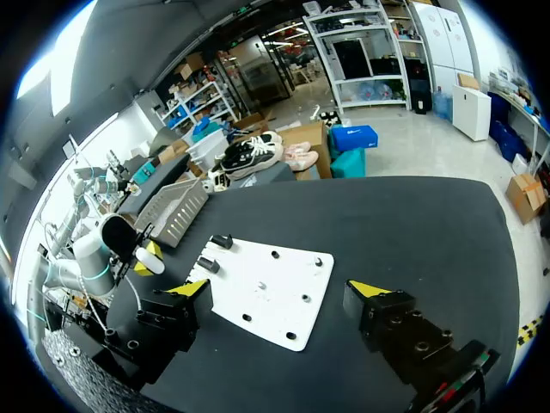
(1) Find the distance between the point at <272, 80> and the camera. Answer in metres. A rough figure will do.
Solution: about 3.8 metres
(2) What is the direct line distance between the point at <293, 226> and the point at <341, 79>, in metres? A rough figure will do.
Solution: about 2.9 metres
(3) How far is the point at <293, 226> from where the picture was taken, in metres? A rough figure will do.
Solution: about 0.4 metres
(4) Could you check which is nearer to the camera, the point at <125, 239> or the point at <391, 108>?
Solution: the point at <125, 239>
(5) How distant is the point at <391, 108> from the point at <235, 144>, in metres? A rough figure will do.
Solution: about 2.7 metres
(6) i need the depth for the point at <341, 79>
Answer in metres. A rough figure will do.
Solution: about 2.1 metres
(7) If I'm looking through this camera, how far away is the point at <235, 144>, in metres? A rough figure will do.
Solution: about 0.9 metres
